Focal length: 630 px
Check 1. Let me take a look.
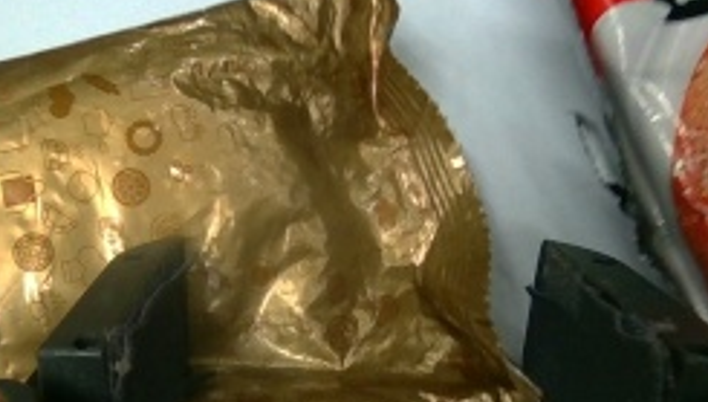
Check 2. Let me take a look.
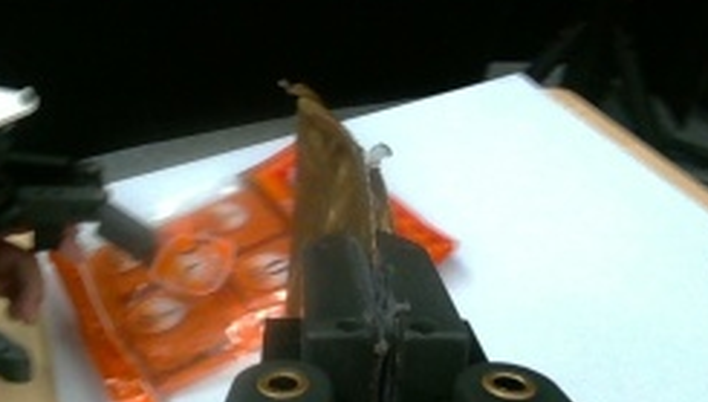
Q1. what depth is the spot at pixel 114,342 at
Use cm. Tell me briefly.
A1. Depth: 38.3 centimetres.

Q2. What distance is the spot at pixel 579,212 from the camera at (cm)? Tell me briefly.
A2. Estimated at 51.6 centimetres.

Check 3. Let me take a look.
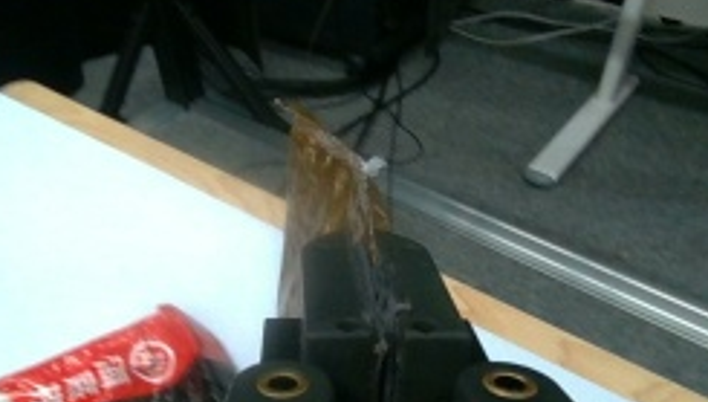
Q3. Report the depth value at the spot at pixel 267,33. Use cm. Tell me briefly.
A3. Roughly 161.9 centimetres.

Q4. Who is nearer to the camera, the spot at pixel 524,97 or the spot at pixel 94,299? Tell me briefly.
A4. The closer one is the spot at pixel 94,299.

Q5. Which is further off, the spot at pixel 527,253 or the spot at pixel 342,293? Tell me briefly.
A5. The farther one is the spot at pixel 527,253.

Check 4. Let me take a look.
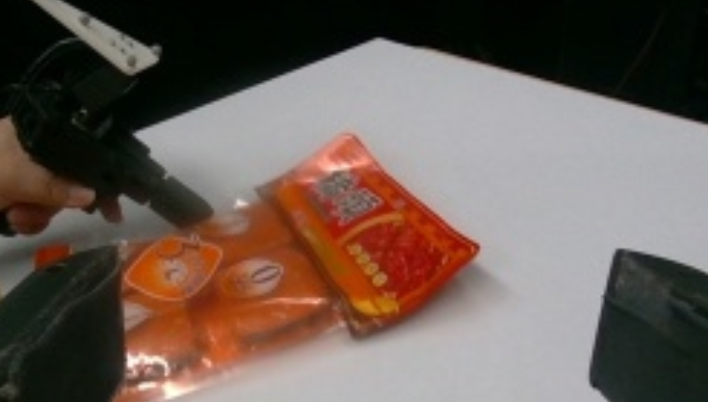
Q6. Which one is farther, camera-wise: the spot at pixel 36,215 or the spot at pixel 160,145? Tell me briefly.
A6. The spot at pixel 160,145 is farther.

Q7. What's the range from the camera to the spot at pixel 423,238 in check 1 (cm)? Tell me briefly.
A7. About 9.3 centimetres from the camera.

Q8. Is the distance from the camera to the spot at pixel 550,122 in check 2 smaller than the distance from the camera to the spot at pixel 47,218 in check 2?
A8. no

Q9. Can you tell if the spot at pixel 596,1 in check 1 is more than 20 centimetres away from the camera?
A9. no

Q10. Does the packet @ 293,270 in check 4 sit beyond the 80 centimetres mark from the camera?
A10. no

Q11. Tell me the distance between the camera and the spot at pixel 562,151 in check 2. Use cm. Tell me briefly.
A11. It's roughly 57.7 centimetres from the lens.

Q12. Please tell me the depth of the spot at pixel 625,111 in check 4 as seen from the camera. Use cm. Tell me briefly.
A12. Roughly 54.8 centimetres.

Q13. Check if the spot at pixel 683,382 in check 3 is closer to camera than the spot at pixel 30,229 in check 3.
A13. no

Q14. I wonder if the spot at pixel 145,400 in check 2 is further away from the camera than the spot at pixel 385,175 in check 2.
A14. no

